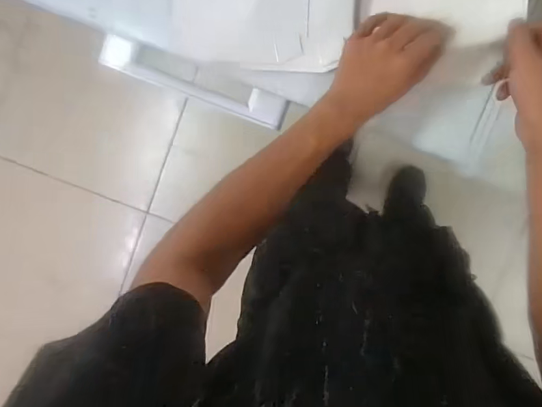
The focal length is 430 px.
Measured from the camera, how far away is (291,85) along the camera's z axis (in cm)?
57.7

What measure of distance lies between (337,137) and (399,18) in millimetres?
153

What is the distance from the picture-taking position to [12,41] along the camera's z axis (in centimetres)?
152.4

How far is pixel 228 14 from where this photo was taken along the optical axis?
0.561 m

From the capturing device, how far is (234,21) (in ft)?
1.845

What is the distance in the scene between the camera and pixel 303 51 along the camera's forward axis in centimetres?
55.4

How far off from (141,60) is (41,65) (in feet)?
3.793

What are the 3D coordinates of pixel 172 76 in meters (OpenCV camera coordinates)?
(-0.140, -0.188, 0.620)

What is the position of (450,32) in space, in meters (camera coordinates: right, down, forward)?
(0.199, -0.189, 0.430)

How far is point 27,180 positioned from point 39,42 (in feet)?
1.687

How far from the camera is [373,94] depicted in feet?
1.369

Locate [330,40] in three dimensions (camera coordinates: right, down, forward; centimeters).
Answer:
(8.2, -22.1, 54.4)

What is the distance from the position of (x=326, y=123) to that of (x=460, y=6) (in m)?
0.221

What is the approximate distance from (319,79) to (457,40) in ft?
0.621

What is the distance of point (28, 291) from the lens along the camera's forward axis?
1.977 metres

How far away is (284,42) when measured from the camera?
55.4 centimetres

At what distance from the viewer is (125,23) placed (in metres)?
0.601
